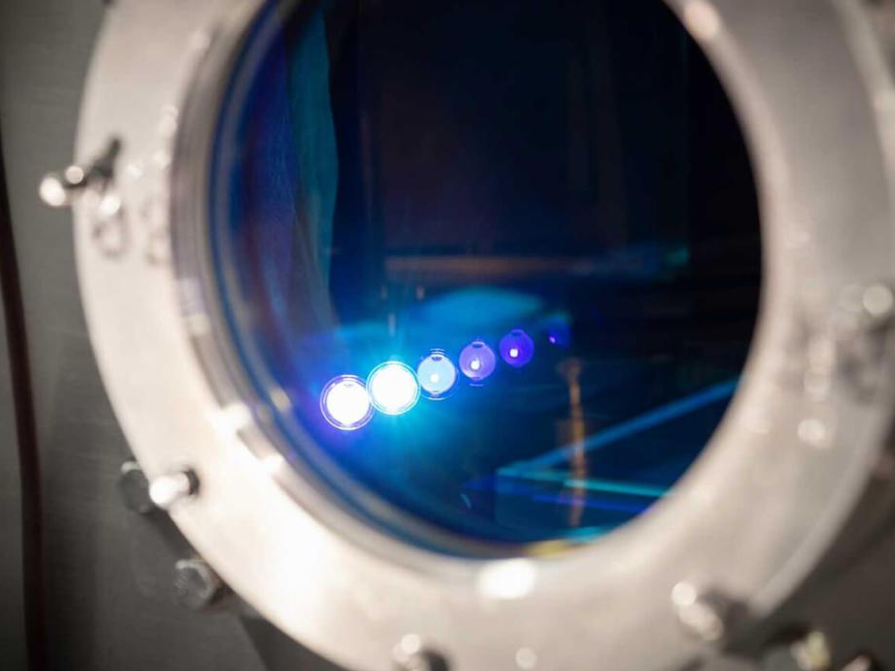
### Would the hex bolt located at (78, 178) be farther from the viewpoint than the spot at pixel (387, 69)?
No

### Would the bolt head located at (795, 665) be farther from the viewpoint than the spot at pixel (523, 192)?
No

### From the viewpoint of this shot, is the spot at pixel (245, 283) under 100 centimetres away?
Yes

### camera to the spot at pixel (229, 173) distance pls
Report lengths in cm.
47.2 centimetres

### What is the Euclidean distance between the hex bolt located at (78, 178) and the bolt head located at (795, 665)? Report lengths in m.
0.249 metres

